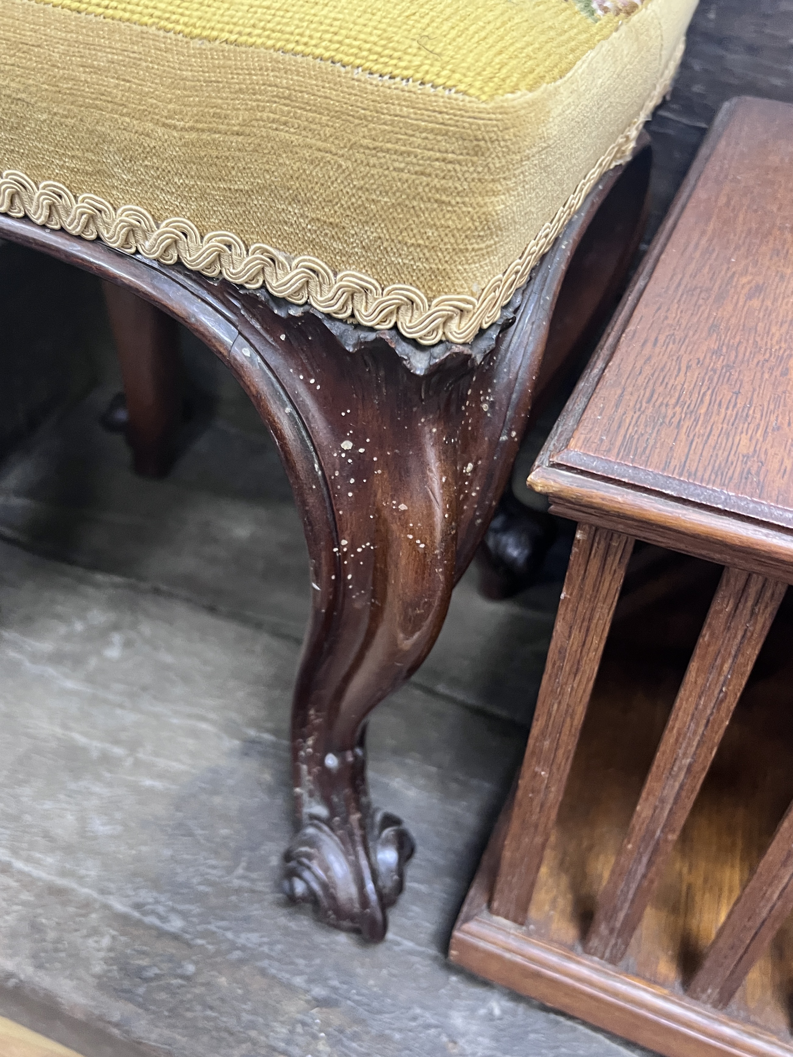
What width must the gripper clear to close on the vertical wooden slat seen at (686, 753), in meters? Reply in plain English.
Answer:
Best guess: 0.021 meters.
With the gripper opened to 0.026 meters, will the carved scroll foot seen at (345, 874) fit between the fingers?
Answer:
no
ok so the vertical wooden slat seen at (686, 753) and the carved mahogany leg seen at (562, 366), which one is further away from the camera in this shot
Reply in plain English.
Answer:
The carved mahogany leg is the farther one.
